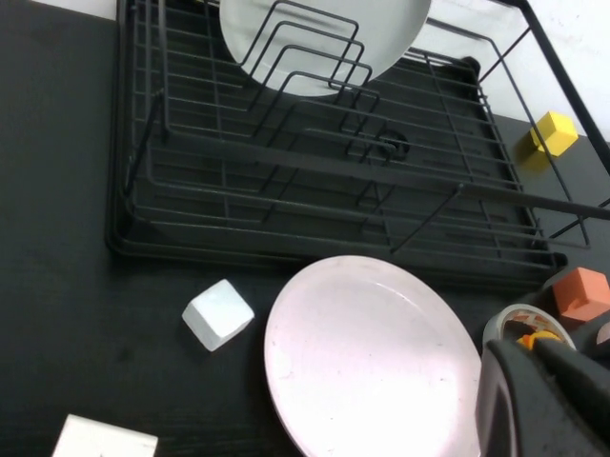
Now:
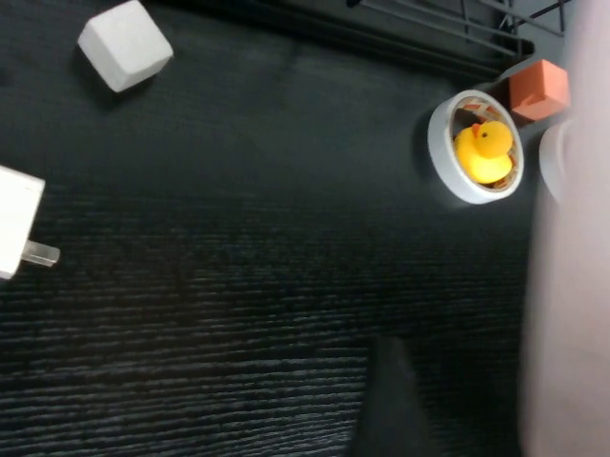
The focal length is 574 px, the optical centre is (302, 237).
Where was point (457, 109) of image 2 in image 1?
[507, 322]
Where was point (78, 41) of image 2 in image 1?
[182, 315]
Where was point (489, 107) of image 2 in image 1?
[537, 316]
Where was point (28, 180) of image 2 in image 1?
[144, 439]
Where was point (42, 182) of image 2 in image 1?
[155, 438]
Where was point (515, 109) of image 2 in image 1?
[563, 313]
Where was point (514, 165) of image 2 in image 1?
hidden
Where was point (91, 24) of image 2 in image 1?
[192, 303]
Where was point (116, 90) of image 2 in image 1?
[211, 350]
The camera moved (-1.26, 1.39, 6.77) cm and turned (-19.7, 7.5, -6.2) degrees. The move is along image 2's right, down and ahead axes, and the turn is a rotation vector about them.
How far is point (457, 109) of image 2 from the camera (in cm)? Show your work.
Match in image 1: (507, 322)
Lens distortion: small
Without the rotation = (507, 322) rotated by (19.7, -7.5, 6.2) degrees = (426, 140)
Shift in x = 426 − 457 = -31 px
Pixels from centre = 426 − 302 = 124 px
Depth = (focal length × move right − pixels from centre × move ahead) ÷ shift = (574 × (-1.26) − 124 × 6.77) ÷ (-31) = (-723.24 − 839.48) ÷ (-31) = -1562.72 ÷ (-31) = 50.4 cm
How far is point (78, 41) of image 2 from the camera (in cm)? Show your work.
Match in image 1: (182, 315)
Lens distortion: small
Without the rotation = (182, 315) rotated by (19.7, -7.5, 6.2) degrees = (100, 96)
Shift in y = 96 − 41 = 55 px
Pixels from centre = 96 − 237 = -141 px
Depth = (focal length × move down − pixels from centre × move ahead) ÷ shift = (574 × 1.39 − (-141) × 6.77) ÷ 55 = (797.86 − (-954.57)) ÷ 55 = 1752.43 ÷ 55 = 31.9 cm
